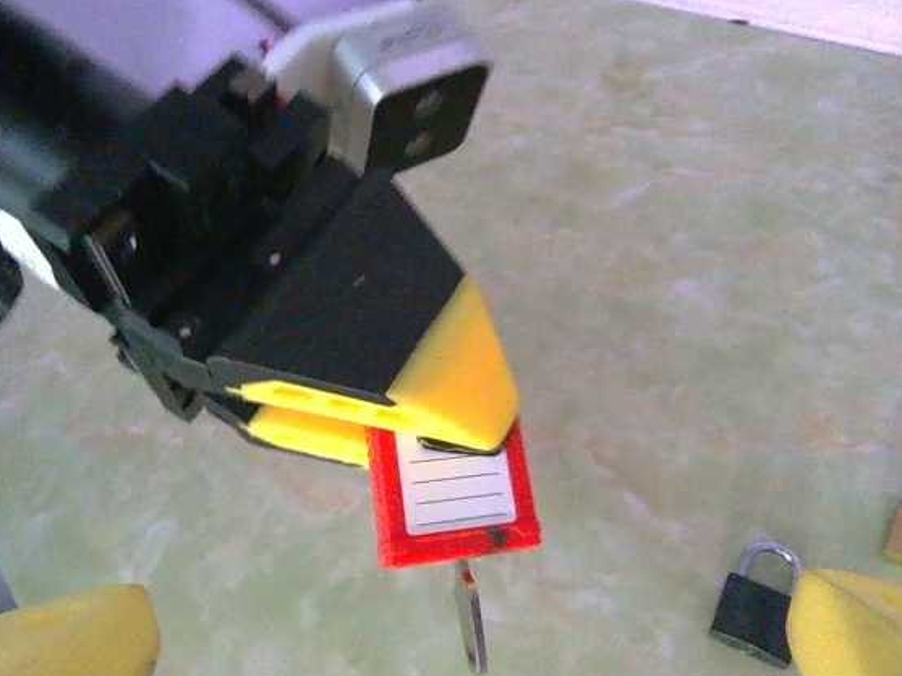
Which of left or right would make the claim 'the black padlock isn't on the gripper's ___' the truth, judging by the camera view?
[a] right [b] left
b
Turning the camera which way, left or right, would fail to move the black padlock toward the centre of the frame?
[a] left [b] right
a
